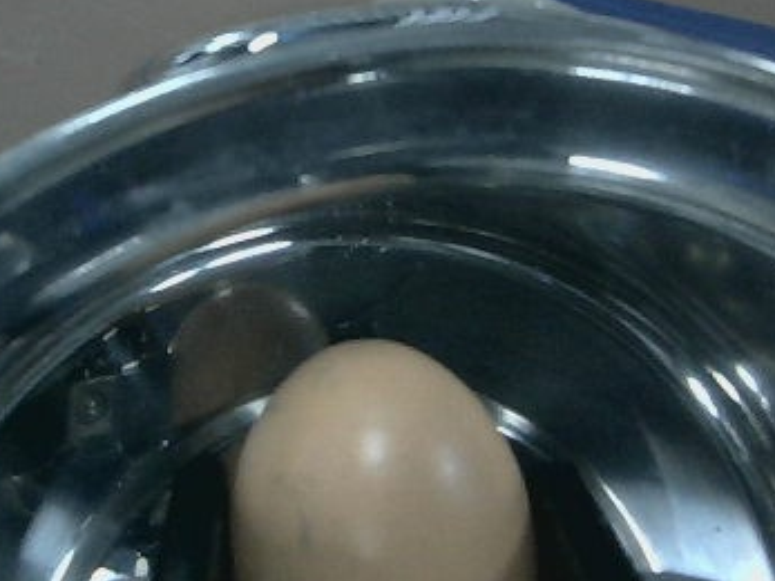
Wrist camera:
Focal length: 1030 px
Question: How far are you from the egg at (380, 528)? Measure from the fingertips. (Unit: cm) Roughly is fine. Answer in JSON.
Answer: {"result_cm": 3}

